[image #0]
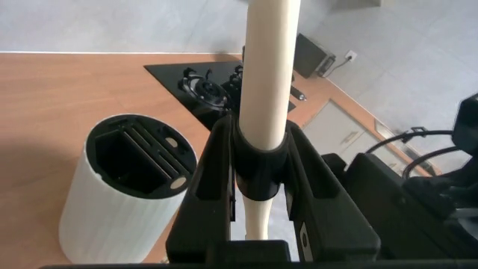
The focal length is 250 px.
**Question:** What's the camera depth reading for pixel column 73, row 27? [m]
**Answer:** Around 0.642 m.

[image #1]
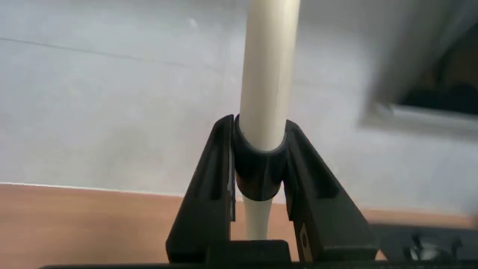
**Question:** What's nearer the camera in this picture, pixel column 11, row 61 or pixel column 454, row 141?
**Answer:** Pixel column 11, row 61.

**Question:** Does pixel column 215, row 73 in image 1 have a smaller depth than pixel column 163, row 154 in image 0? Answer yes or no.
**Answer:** No.

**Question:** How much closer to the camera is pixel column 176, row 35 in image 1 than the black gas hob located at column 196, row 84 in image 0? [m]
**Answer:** 0.475 m.

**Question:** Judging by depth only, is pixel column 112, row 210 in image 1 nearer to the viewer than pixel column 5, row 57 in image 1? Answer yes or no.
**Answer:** No.

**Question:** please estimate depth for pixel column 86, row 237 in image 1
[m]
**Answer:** Around 0.439 m.

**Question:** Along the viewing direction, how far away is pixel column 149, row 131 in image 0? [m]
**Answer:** Around 0.337 m.

